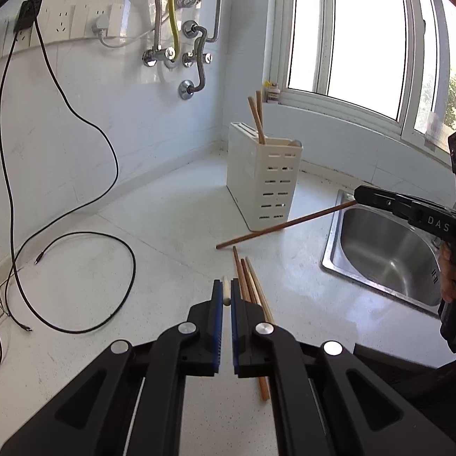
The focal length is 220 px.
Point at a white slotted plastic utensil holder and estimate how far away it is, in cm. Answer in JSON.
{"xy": [262, 173], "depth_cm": 33.4}
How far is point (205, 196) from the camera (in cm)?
51.3
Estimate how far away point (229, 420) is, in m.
0.164
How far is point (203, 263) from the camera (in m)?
0.342
